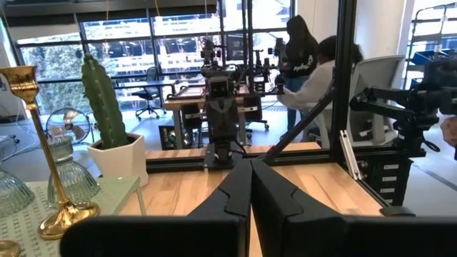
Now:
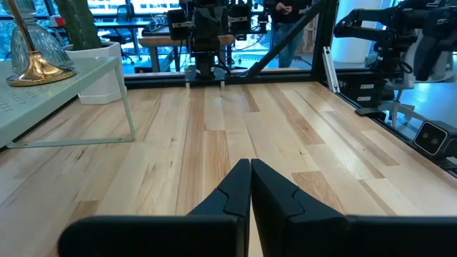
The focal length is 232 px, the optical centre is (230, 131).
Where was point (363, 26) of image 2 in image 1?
[378, 102]
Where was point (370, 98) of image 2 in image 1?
[396, 178]
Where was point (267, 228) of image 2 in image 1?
on the gripper
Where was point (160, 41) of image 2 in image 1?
[183, 105]
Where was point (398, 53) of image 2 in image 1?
[420, 132]
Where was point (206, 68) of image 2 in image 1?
[223, 153]
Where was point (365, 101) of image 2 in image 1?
[390, 182]
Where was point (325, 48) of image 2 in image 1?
[342, 131]
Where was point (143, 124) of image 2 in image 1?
hidden
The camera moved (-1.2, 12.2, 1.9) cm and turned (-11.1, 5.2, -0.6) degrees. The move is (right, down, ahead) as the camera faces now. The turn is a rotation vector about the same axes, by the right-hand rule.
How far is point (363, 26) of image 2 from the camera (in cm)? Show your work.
Match in image 1: (378, 102)
Lens distortion: small
With the camera's turn undone = (378, 102) rotated by (11.1, -5.2, 0.6) degrees = (356, 59)
Parallax in y = 59 - 26 = 33 px
Pixels from centre = 59 - 131 = -72 px
Depth = (focal length × move down - pixels from centre × move ahead) / parallax = (232 × 12.2 - (-72) × 1.9) / 33 = (2830.4 - (-136.8)) / 33 = 2967.2 / 33 = 89.9 cm
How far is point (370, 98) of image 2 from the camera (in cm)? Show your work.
Match in image 1: (396, 178)
Lens distortion: small
With the camera's turn undone = (396, 178) rotated by (11.1, -5.2, 0.6) degrees = (363, 133)
Parallax in y = 133 - 98 = 35 px
Pixels from centre = 133 - 131 = 2 px
Depth = (focal length × move down - pixels from centre × move ahead) / parallax = (232 × 12.2 - 2 × 1.9) / 35 = (2830.4 - 3.8) / 35 = 2826.6 / 35 = 80.8 cm
